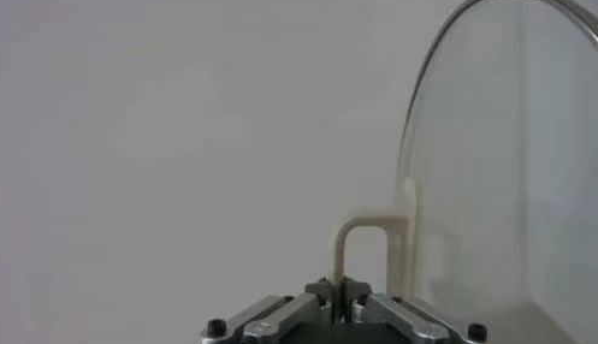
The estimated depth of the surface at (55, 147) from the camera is 673 millimetres.
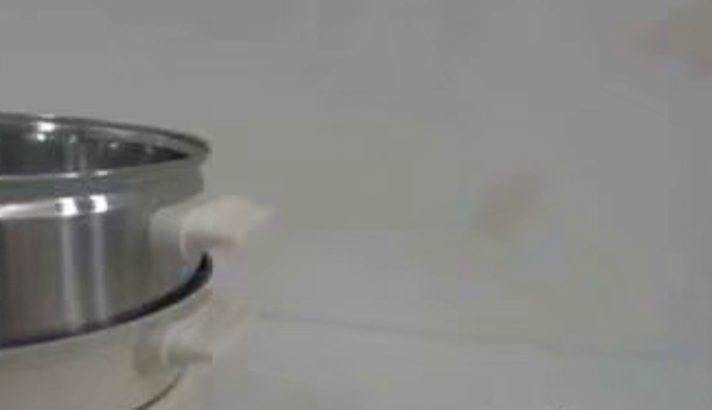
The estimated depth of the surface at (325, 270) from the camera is 765 millimetres.
